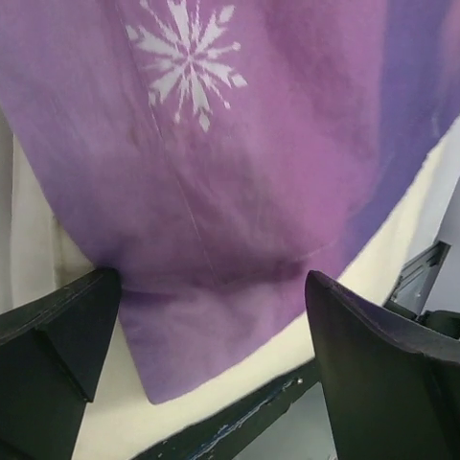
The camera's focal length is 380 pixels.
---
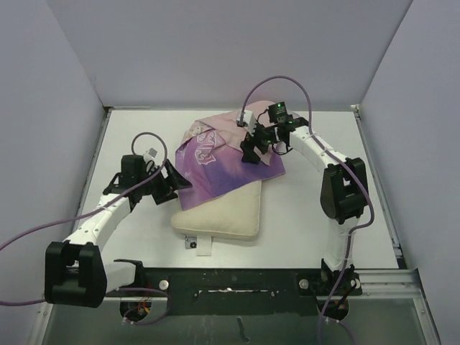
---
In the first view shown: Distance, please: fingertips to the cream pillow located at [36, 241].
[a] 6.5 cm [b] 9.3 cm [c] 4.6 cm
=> [a]
